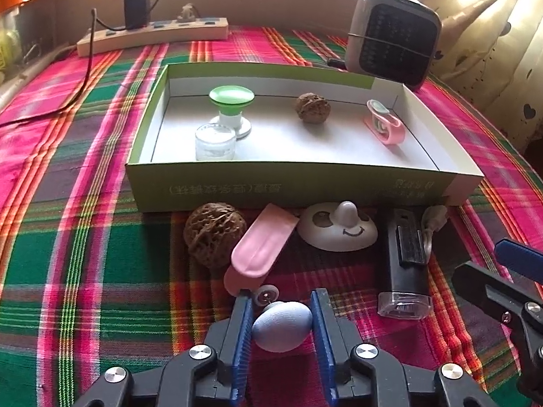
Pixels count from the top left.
If a portrait-mode effect kept the foreground crisp and blurred the background, which of the pink bottle at (385, 127) or the white smiley disc would end up sharper? The white smiley disc.
As the camera sees it, on which side, right or left, is the walnut free to be touched without a sideways swipe also catching the pink bottle at (385, 127)? Left.
From the camera, which is not to the left of the other, the pink bottle at (385, 127) or the green-topped spool? The pink bottle.
Is the sign of range_to(the pink bottle at (385, 127)) minus range_to(the white smiley disc) positive or negative? Positive.
Which would a tape measure from the camera show a smaller reading for, the pale blue egg at (281, 325) or the green-topped spool? The pale blue egg.
